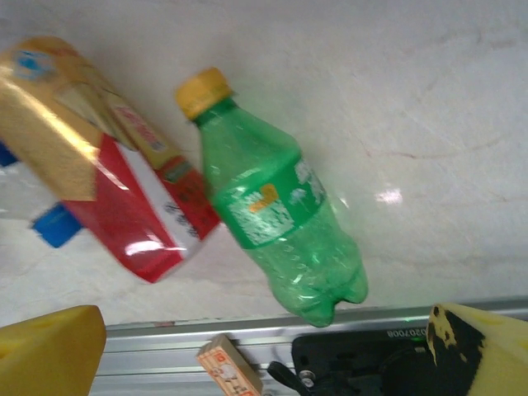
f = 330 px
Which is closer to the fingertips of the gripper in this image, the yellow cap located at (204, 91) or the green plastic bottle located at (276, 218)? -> green plastic bottle
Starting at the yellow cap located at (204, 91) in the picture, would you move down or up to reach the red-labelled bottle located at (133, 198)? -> down
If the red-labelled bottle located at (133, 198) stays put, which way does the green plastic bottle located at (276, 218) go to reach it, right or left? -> left
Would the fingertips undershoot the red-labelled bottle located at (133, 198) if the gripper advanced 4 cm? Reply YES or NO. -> YES
